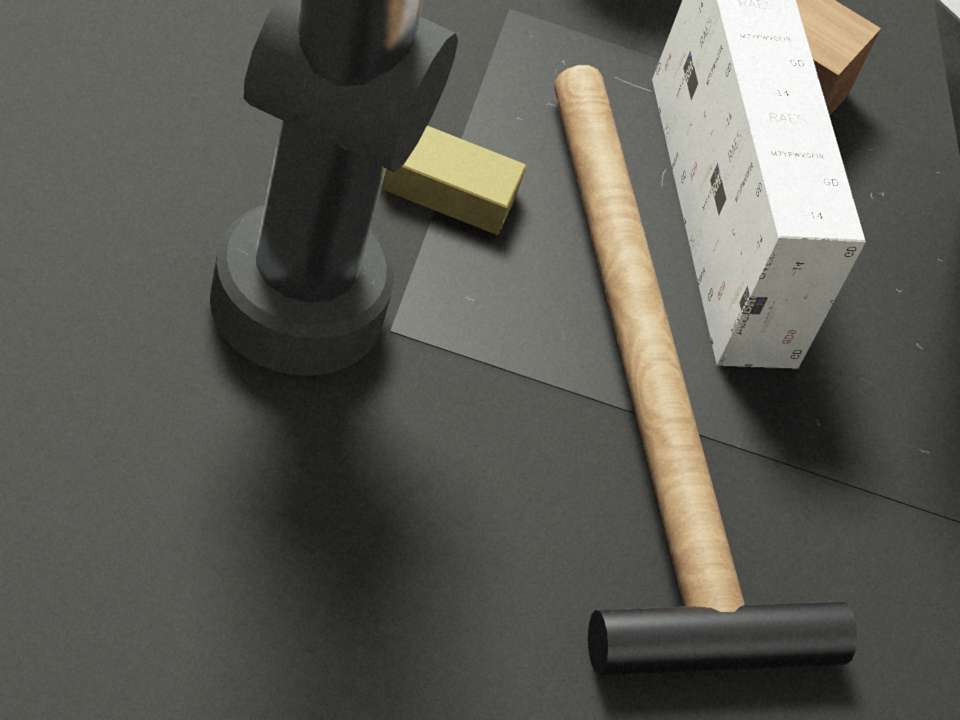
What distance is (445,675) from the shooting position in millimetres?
882

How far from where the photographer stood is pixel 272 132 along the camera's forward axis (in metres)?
1.046

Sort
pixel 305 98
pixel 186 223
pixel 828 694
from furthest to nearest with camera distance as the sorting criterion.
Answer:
pixel 186 223 → pixel 828 694 → pixel 305 98

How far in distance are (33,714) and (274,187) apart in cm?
23.7

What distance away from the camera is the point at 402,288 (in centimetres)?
100.3

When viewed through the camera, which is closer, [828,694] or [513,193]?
[828,694]

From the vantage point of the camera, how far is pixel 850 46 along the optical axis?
1.099 m

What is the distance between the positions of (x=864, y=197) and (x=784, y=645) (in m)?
0.297

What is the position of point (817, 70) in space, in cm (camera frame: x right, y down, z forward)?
(17.0, -14.6, 109.0)

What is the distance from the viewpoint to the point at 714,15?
40.67 inches

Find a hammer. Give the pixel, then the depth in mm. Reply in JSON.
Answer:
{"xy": [673, 451], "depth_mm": 946}

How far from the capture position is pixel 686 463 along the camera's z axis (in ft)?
3.089

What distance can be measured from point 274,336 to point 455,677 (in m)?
0.169

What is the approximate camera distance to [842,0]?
3.929 feet

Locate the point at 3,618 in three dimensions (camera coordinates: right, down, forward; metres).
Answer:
(-0.189, 0.102, 0.855)

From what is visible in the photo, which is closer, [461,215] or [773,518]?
[773,518]

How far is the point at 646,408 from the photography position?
963 millimetres

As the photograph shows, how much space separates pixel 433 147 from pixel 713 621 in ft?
0.913
